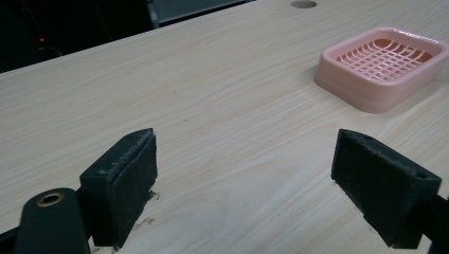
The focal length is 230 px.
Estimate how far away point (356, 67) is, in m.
0.256
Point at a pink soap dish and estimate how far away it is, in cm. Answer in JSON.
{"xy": [376, 68], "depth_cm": 25.6}
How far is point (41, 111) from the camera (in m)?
0.270
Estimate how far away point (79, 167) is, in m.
0.208
